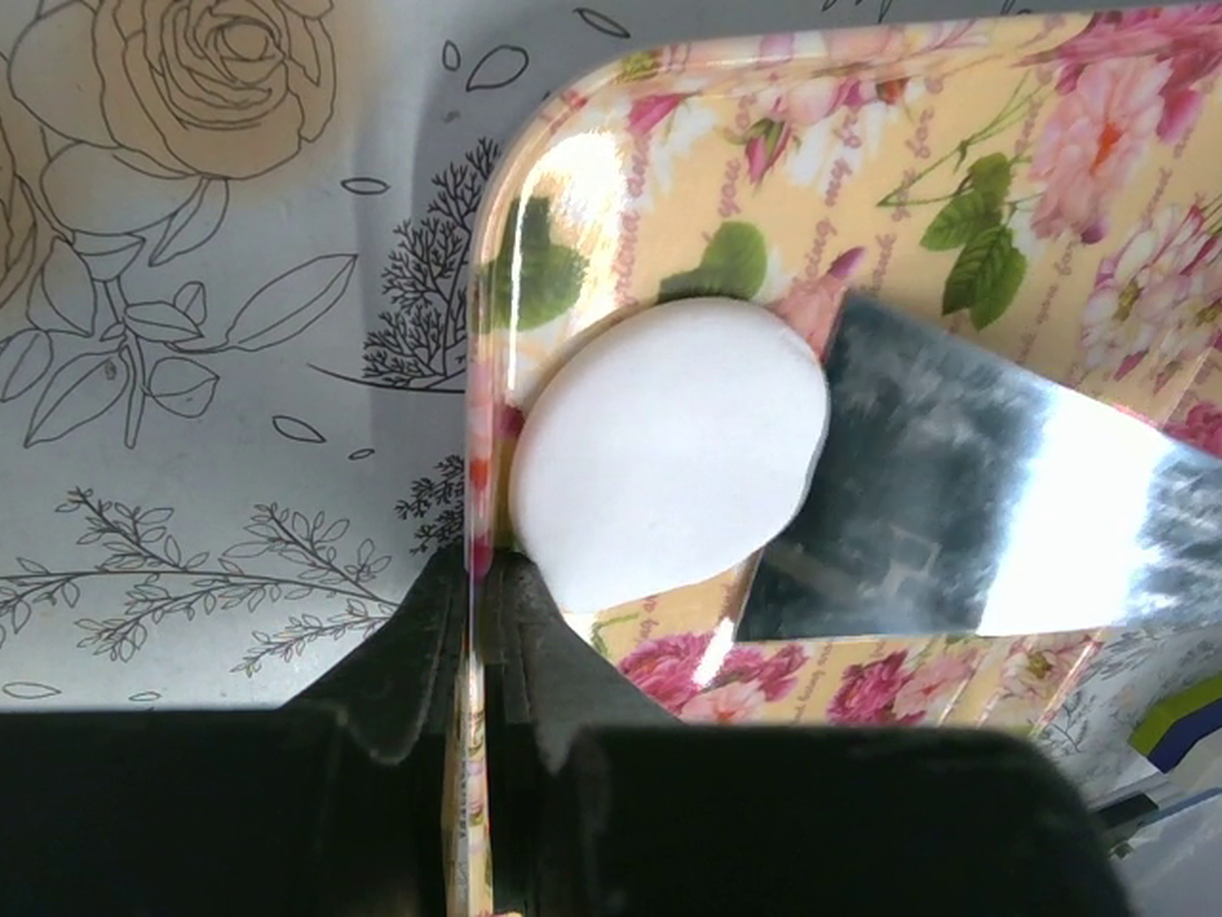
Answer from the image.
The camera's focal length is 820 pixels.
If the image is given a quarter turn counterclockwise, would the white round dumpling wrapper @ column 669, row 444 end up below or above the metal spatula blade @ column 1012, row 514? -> Below.
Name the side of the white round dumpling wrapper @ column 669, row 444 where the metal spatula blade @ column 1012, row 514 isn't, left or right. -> Left.
